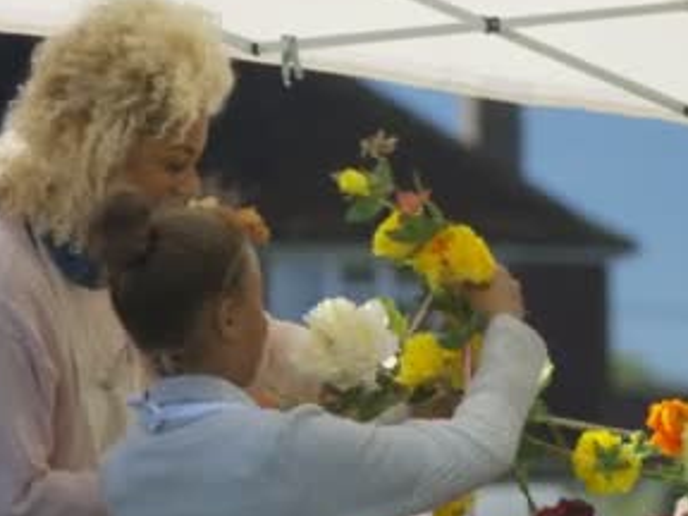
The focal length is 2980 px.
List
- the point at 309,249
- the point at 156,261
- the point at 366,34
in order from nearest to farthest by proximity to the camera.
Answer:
the point at 156,261 < the point at 366,34 < the point at 309,249

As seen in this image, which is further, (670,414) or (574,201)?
(574,201)

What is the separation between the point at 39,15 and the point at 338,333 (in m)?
1.68

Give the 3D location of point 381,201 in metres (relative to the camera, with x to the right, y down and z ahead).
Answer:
(0.05, -0.07, 3.70)

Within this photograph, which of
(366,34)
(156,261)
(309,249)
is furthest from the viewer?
(309,249)

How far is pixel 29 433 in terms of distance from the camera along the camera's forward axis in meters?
3.90

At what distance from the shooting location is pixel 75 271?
4035 mm

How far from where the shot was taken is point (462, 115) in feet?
123

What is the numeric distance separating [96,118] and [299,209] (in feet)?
104

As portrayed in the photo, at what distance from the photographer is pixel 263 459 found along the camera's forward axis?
3393mm

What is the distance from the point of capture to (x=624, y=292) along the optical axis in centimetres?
3685

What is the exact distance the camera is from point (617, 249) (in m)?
36.3

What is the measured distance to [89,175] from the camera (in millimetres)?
3993

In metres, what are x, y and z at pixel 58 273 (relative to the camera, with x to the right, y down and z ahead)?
(-0.38, 0.02, 4.04)

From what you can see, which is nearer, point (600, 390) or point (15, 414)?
point (15, 414)

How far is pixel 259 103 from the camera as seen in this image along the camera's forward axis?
37.1 metres

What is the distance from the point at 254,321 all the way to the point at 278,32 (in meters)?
2.01

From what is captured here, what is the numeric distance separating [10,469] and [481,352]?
66 cm

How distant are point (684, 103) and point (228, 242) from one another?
2577 mm

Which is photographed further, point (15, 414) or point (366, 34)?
point (366, 34)

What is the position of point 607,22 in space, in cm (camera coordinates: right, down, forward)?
(49, -44, 556)

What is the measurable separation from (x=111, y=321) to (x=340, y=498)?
2.61 ft

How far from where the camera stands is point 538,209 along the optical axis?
35.7m
